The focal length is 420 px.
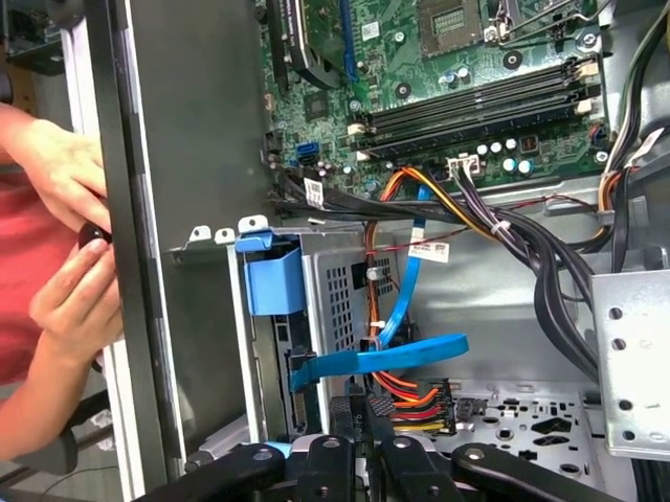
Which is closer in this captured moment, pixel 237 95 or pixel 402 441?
pixel 402 441

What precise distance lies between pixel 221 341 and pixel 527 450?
0.637ft

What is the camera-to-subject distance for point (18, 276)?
22.40 inches

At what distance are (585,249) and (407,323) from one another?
0.121 m

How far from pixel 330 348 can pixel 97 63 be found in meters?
0.194

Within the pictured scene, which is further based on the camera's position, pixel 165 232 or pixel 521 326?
pixel 521 326

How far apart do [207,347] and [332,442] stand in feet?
0.553

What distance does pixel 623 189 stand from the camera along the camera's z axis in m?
0.196

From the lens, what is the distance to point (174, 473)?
21.6 cm

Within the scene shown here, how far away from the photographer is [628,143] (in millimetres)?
242

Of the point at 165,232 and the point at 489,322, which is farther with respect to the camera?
the point at 489,322

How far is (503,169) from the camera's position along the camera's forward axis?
0.278 metres

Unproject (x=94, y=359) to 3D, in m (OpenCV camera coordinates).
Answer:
(-0.298, 0.130, 0.517)

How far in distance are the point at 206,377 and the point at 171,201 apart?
108 millimetres

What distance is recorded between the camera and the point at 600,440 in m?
0.213

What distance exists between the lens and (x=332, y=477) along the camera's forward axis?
94mm

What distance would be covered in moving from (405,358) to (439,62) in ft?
0.751

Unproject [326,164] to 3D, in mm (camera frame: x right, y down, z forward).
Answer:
(-5, -72, 328)

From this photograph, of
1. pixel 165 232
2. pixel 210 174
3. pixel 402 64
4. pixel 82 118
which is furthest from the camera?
pixel 82 118

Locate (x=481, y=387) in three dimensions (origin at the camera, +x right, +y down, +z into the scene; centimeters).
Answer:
(11.2, 9.9, 31.1)

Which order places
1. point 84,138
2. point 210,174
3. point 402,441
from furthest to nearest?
point 84,138
point 210,174
point 402,441

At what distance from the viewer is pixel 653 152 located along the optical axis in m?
0.182

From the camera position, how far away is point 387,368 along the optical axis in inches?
6.12
